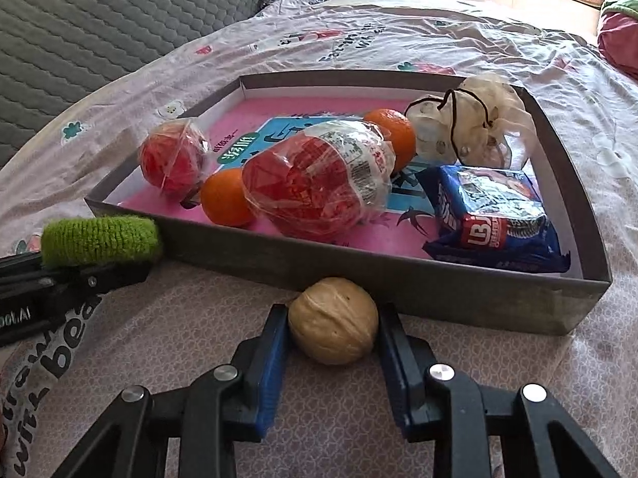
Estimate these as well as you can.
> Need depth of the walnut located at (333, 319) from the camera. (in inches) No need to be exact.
4
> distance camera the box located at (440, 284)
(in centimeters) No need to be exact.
11
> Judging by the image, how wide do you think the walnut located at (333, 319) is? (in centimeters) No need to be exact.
3
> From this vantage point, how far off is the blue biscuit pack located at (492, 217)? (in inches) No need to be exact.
5
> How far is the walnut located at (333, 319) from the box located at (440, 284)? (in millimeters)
41
